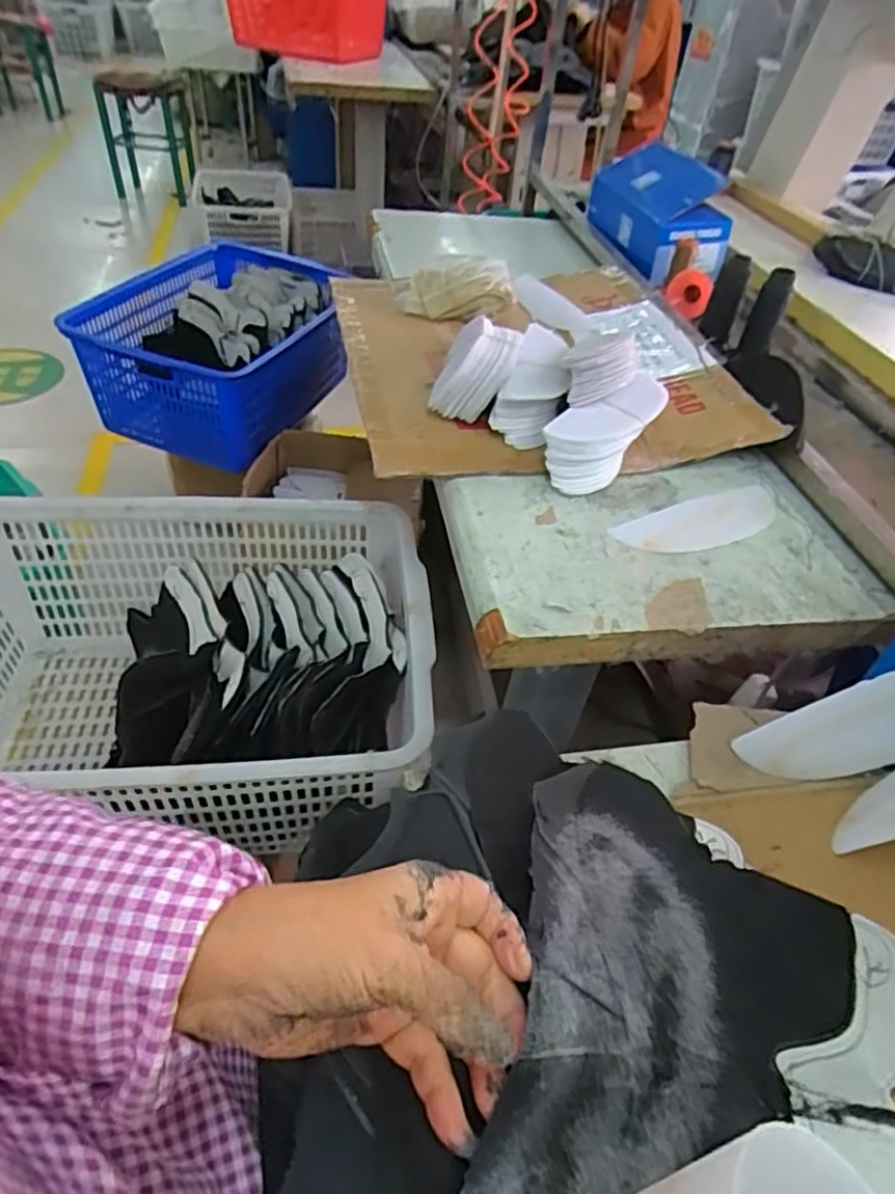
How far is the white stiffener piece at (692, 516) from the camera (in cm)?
72.7
